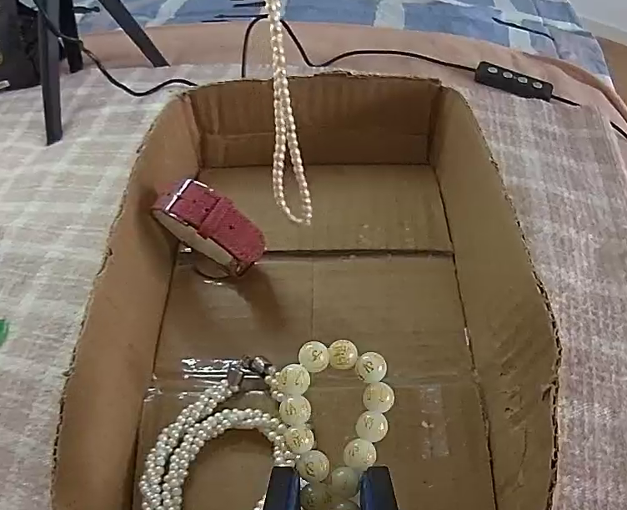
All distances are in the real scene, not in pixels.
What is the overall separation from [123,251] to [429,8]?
51.8 centimetres

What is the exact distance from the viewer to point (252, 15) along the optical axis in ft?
1.884

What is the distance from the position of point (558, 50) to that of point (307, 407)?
0.566m

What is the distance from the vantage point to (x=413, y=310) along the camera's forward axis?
0.252 metres

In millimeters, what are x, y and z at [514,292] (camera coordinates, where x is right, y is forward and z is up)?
(84, 204, -14)

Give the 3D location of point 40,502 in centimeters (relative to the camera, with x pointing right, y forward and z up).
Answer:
(-12.9, 19.3, -10.8)

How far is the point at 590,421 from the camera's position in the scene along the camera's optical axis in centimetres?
21.0

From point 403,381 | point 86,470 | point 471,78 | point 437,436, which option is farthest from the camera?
point 471,78

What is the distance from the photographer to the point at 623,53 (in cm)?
128.1

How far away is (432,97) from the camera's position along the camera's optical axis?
29.5 cm

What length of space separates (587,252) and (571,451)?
0.429ft

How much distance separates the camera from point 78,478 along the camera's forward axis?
0.505 feet

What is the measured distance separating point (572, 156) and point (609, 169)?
30 mm

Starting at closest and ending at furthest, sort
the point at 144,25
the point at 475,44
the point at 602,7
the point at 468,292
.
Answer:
1. the point at 468,292
2. the point at 475,44
3. the point at 144,25
4. the point at 602,7

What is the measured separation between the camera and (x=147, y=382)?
0.225 meters

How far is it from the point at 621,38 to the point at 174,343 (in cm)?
167.3

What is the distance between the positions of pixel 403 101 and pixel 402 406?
0.601 ft

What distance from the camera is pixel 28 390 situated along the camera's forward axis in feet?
0.758

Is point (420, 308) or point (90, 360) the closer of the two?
point (90, 360)

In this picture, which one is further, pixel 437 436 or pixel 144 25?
pixel 144 25

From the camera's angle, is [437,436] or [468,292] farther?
[468,292]

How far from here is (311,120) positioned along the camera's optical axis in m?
0.314

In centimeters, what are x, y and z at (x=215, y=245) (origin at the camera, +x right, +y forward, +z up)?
(-4.8, 25.2, 0.5)
